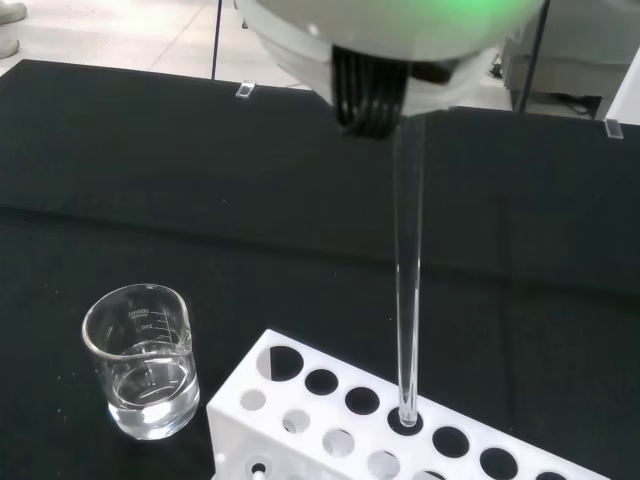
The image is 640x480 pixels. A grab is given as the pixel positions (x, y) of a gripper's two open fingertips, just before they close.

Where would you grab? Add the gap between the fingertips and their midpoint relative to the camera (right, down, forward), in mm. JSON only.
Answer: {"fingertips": [[75, 367], [205, 330]], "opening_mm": 89, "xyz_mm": [-126, 75, 428]}

